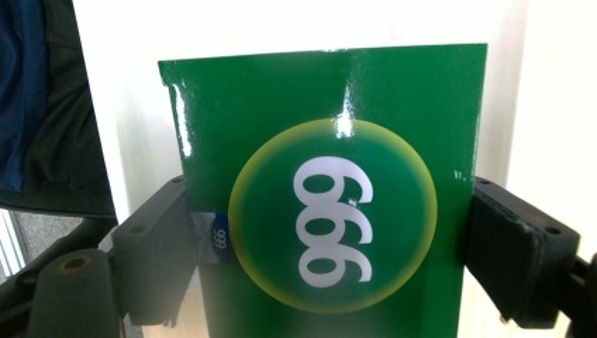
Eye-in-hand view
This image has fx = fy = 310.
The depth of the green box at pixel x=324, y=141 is 7.2 cm.
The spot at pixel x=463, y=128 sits 7.2 cm from the camera.
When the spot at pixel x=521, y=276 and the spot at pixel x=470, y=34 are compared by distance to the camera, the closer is the spot at pixel x=521, y=276.
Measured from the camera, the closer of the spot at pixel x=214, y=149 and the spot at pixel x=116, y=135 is the spot at pixel x=214, y=149.
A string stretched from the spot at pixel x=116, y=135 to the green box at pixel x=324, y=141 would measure 25.1 cm.
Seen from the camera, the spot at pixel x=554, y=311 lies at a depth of 6.5 cm.
